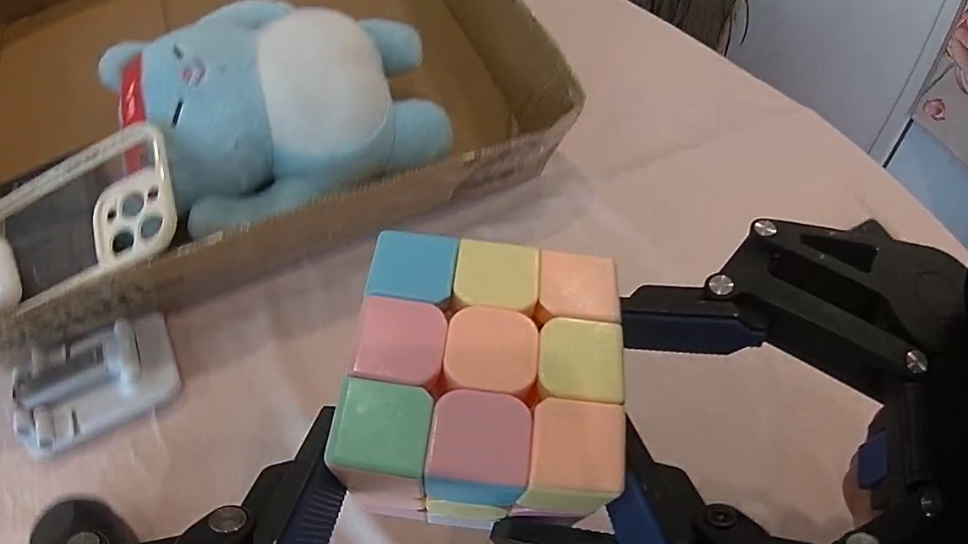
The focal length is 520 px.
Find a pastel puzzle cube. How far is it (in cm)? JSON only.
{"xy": [479, 366], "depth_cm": 10.0}
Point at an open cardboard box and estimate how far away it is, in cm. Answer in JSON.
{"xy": [470, 3], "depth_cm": 39.2}
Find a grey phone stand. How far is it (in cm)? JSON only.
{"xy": [93, 380], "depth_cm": 21.4}
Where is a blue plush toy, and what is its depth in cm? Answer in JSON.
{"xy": [293, 95], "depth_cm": 24.7}
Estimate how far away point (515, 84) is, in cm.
38.2
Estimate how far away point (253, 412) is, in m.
0.23
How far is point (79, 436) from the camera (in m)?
0.20
